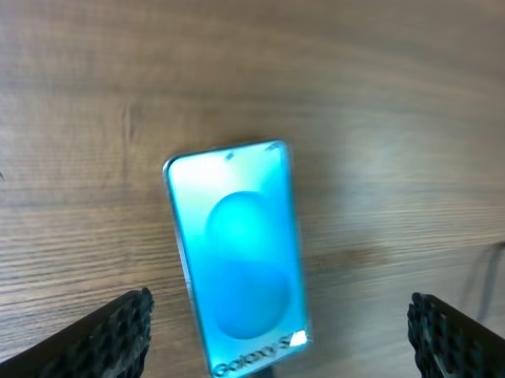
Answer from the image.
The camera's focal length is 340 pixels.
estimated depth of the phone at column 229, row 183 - 18.8 centimetres
